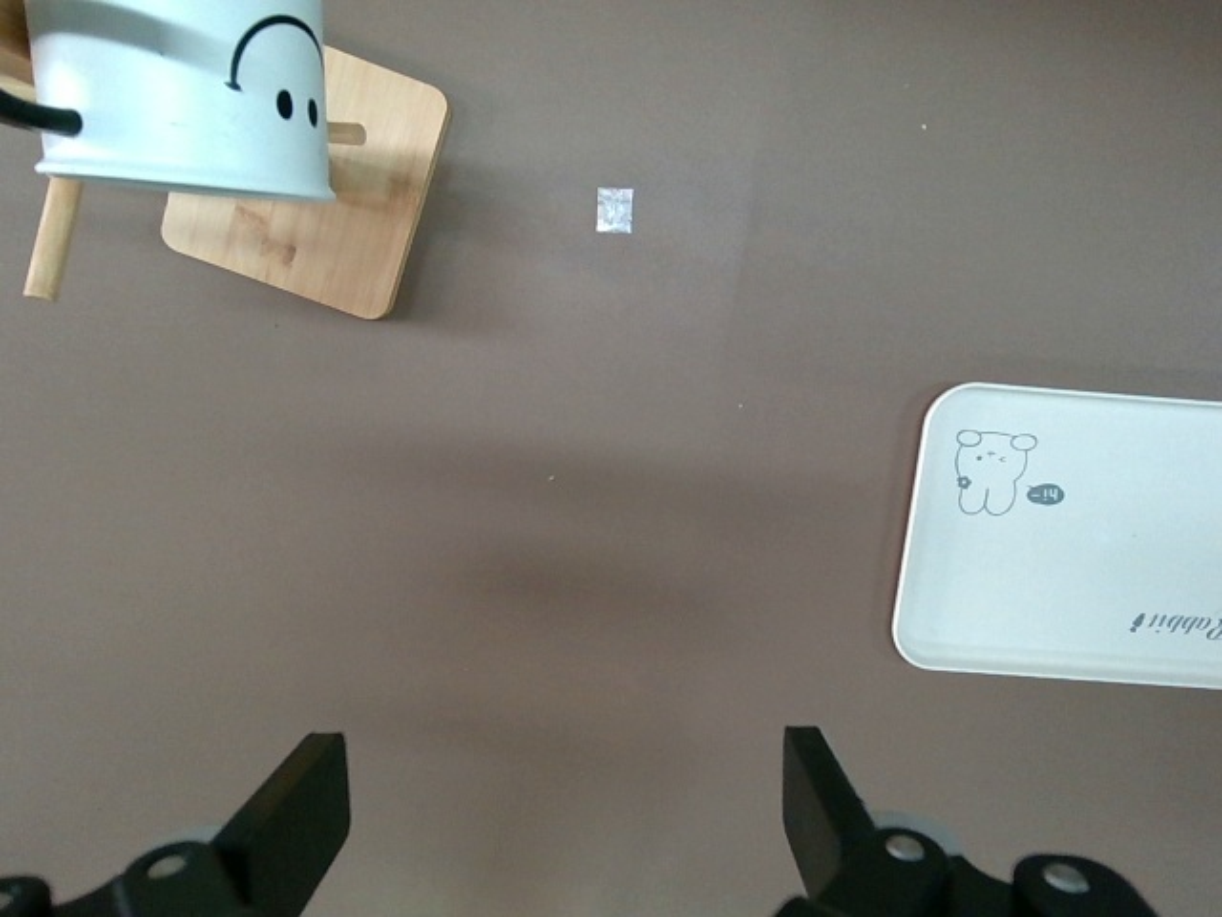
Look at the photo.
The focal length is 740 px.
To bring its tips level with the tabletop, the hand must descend 0.383m.
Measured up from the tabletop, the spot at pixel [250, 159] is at 0.276m.
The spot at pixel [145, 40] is 0.291m above the tabletop.
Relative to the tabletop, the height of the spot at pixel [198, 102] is 0.285m.
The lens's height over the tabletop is 0.533m.
